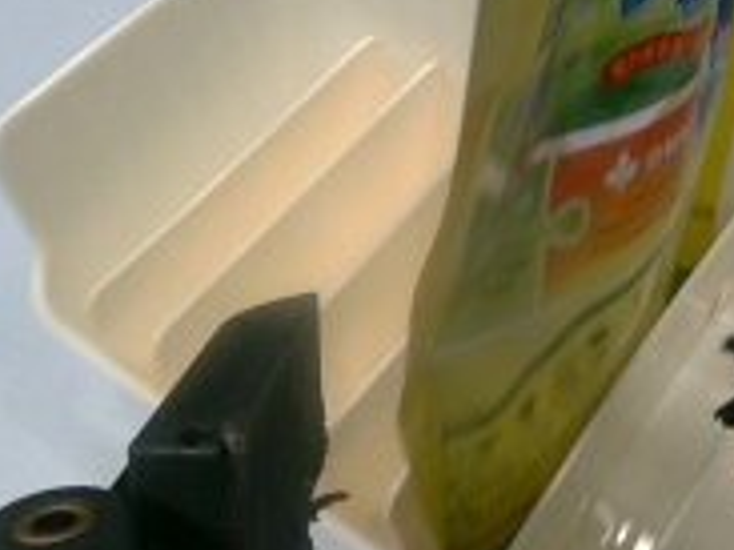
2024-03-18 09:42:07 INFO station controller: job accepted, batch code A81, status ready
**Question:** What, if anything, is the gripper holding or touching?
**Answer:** Nothing that can be clearly seen.

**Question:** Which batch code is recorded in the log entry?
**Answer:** A81

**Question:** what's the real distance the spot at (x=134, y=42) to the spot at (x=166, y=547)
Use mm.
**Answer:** 213 mm

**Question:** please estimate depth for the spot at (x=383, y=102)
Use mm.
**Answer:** 289 mm

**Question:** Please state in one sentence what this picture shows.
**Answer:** The picture shows a close view of a cream-coloured ribbed plastic container, a labelled bottle of yellow liquid and a black gripper part in the foreground.

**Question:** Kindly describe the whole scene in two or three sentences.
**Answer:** A black gripper part extends into the view from the bottom left, in front of a cream-coloured plastic container with raised ridges. To the right stands a transparent bottle of yellow liquid with a green and orange label. A pale, translucent plastic object with dark marks occupies the lower right corner, and the surface at the left is a pale bluish grey.

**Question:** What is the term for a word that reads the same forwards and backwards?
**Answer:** Such a word is called a palindrome.

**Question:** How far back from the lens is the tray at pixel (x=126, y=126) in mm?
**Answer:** 265 mm

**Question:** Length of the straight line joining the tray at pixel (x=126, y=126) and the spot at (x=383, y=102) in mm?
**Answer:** 80 mm

